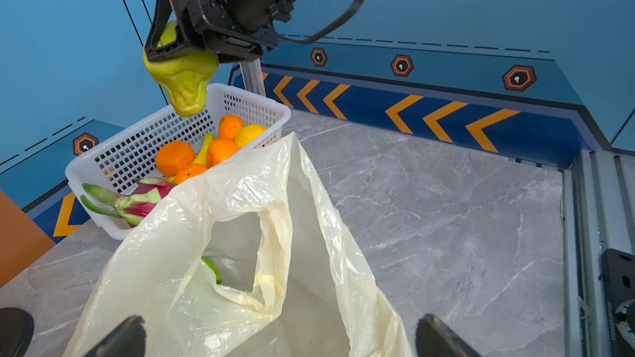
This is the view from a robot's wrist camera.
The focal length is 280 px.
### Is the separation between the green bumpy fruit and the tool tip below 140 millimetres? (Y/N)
N.

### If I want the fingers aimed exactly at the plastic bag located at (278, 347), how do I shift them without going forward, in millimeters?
1 millimetre left, 241 millimetres down.

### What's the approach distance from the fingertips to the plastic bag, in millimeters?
About 152 millimetres.

